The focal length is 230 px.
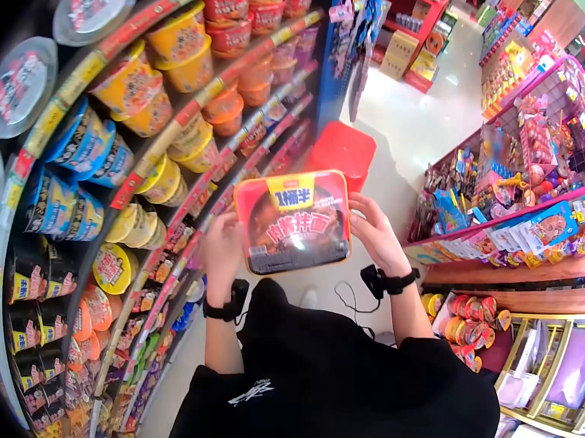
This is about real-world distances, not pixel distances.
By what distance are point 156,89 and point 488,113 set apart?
2770 mm

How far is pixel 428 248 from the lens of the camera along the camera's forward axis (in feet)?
3.549

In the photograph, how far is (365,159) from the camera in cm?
110.8

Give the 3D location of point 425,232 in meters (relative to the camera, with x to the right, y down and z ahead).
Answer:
(0.802, 0.080, 1.247)

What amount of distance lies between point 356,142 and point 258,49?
0.699 meters

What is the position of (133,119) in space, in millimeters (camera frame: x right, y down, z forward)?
(-321, -196, 349)

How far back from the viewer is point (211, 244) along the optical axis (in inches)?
13.94

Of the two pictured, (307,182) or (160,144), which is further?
(160,144)

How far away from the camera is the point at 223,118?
0.636 metres

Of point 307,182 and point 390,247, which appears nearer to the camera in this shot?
point 390,247

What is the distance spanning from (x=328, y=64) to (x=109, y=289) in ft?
3.739

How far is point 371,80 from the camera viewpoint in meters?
1.932

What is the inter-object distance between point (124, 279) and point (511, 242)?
121.2 cm

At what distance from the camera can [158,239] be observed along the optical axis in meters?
0.603

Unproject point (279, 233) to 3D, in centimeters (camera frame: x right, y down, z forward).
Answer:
(-2.3, 2.5, 40.3)

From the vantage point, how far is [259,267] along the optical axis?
1.348 ft

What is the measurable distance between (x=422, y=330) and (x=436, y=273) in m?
1.197

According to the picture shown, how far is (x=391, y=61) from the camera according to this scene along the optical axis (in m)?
1.606

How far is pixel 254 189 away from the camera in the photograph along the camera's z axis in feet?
1.263

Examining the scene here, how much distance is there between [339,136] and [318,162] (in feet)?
0.588
